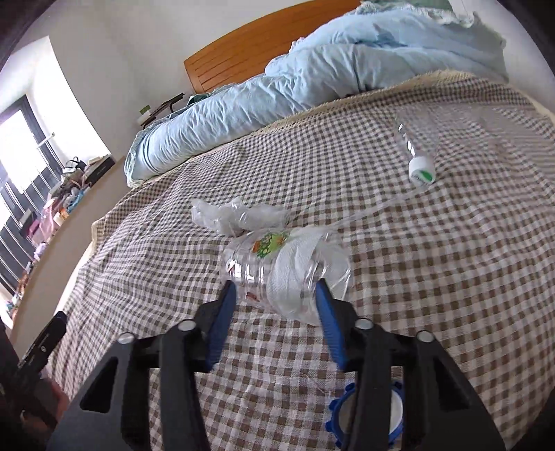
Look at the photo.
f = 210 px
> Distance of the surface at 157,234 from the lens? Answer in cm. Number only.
32.7
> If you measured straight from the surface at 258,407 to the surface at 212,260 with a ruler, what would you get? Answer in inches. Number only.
7.1
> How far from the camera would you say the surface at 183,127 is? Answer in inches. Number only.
23.1
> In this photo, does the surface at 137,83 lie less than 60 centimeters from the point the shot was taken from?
No
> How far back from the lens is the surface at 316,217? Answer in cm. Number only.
23.1
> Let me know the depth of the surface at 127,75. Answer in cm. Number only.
127.8
